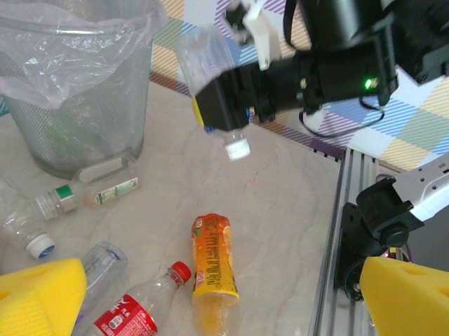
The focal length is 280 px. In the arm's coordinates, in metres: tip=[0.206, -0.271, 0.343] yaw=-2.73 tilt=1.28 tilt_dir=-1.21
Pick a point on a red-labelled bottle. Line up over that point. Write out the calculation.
Red-labelled bottle: at (133, 315)
Spot straight below the gripper: below the image
Gap right in the image ≈ -0.054 m
Gap up in the image ≈ 0.069 m
Image right, in the arm's axes = (cos(yaw), sin(yaw)) = (cos(-2.73), sin(-2.73)) = (-0.916, -0.400)
Image up, in the arm's axes = (-sin(yaw), cos(yaw)) = (0.400, -0.916)
Move = gap right · image right + gap up · image up = -0.054 · (-0.916, -0.400) + 0.069 · (0.400, -0.916) = (0.077, -0.042) m
Goal = tip + move = (0.206, -0.271) + (0.077, -0.042) = (0.283, -0.313) m
Length of the move = √(0.077² + (-0.042)²) = 0.088 m
Lined up before the move (within 0.02 m)? 0.088 ≥ 0.02, so no
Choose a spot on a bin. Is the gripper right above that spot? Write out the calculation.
Bin: at (77, 91)
Spot straight below the gripper: below the image
Gap right in the image ≈ -0.165 m
Gap up in the image ≈ 0.277 m
Image right, in the arm's axes = (cos(yaw), sin(yaw)) = (cos(-2.73), sin(-2.73)) = (-0.916, -0.400)
Image up, in the arm's axes = (-sin(yaw), cos(yaw)) = (0.400, -0.916)
Move = gap right · image right + gap up · image up = -0.165 · (-0.916, -0.400) + 0.277 · (0.400, -0.916) = (0.262, -0.188) m
Goal = tip + move = (0.206, -0.271) + (0.262, -0.188) = (0.468, -0.459) m
Length of the move = √(0.262² + (-0.188)²) = 0.322 m
Lined up (within 0.02 m)? 0.322 ≥ 0.02, so no
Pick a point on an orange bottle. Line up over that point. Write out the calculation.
Orange bottle: at (212, 269)
Spot straight below the gripper: below the image
Gap right in the image ≈ 0.036 m
Gap up in the image ≈ 0.134 m
Image right, in the arm's axes = (cos(yaw), sin(yaw)) = (cos(-2.73), sin(-2.73)) = (-0.916, -0.400)
Image up, in the arm's axes = (-sin(yaw), cos(yaw)) = (0.400, -0.916)
Move = gap right · image right + gap up · image up = 0.036 · (-0.916, -0.400) + 0.134 · (0.400, -0.916) = (0.021, -0.137) m
Goal = tip + move = (0.206, -0.271) + (0.021, -0.137) = (0.227, -0.408) m
Length of the move = √(0.021² + (-0.137)²) = 0.139 m
Lined up before the move (within 0.02 m)? 0.139 ≥ 0.02, so no
